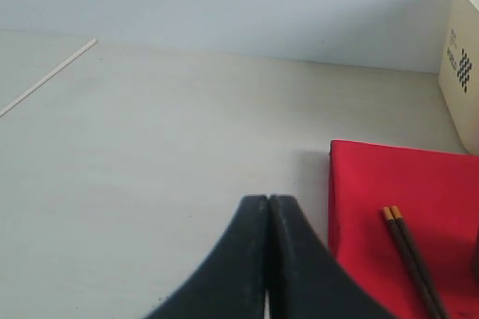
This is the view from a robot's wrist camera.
Quick sanity check: is the dark chopsticks at (422,278) closer than 6 inches to the end effector tips?
=> nope
